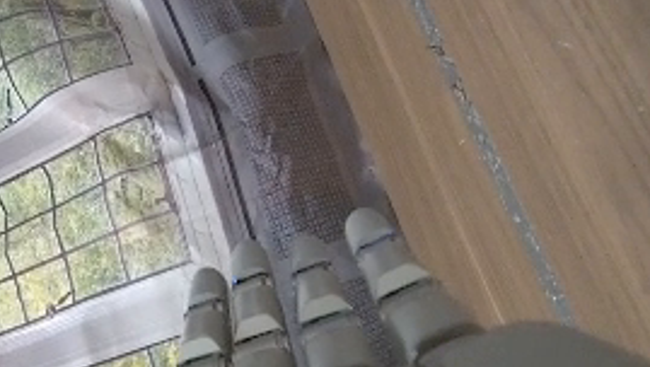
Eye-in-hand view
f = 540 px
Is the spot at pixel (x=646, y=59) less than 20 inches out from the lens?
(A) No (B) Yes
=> B
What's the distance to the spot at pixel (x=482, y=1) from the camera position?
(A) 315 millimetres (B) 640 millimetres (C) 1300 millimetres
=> A
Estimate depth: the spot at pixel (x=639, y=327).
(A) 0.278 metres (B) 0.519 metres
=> A
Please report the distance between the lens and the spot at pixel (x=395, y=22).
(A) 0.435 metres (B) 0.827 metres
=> A
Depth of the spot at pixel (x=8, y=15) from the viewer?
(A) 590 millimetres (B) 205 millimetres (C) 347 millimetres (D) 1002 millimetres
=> A
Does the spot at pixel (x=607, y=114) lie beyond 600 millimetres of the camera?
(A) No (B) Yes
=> A
